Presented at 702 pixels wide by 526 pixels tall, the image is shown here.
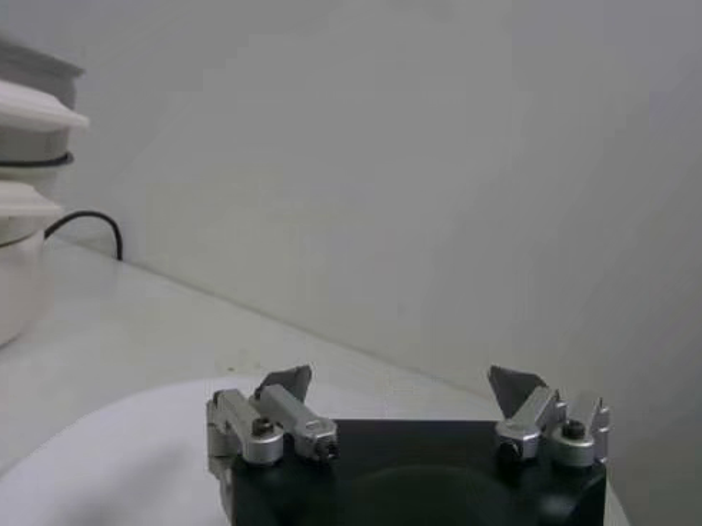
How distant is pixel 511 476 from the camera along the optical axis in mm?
137

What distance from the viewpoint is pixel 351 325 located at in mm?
574

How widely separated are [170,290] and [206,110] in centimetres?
22.7

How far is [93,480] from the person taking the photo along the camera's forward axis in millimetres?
264

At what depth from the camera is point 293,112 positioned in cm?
56.0

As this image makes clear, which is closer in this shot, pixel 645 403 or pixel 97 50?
pixel 645 403

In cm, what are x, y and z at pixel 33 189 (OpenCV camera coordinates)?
(-20.8, -4.8, 32.0)

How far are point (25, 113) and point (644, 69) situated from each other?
1.715 ft

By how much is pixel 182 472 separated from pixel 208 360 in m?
0.160

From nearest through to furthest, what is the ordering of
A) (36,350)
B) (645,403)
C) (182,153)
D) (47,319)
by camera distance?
1. (36,350)
2. (47,319)
3. (645,403)
4. (182,153)

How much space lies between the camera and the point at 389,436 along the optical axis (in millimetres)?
160

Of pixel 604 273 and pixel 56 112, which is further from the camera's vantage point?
pixel 604 273

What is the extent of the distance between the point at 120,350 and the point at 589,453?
0.397m

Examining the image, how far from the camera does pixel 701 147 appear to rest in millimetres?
447

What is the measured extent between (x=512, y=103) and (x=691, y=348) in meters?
0.325

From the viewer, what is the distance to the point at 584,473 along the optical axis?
138mm

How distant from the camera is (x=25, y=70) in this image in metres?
0.303

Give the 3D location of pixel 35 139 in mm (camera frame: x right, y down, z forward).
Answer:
(-212, -83, 326)

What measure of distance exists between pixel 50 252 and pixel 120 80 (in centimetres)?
23.5

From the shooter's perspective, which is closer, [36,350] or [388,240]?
[36,350]

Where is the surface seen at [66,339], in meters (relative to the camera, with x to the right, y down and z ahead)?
(-0.245, 0.066, 0.417)

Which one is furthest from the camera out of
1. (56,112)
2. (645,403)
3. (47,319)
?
(645,403)

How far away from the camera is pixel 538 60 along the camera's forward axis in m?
0.479
